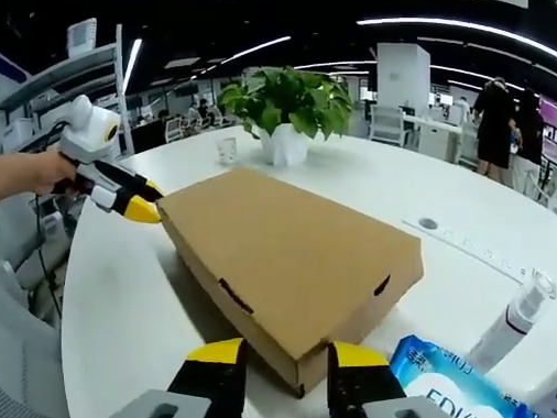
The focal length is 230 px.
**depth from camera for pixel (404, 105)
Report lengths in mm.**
4357 mm

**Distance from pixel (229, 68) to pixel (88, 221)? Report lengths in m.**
6.696 m

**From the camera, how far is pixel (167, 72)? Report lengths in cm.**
495.2 cm

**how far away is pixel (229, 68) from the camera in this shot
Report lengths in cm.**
572.3 cm

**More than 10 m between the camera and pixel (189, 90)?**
no

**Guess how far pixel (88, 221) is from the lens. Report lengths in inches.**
19.3 in

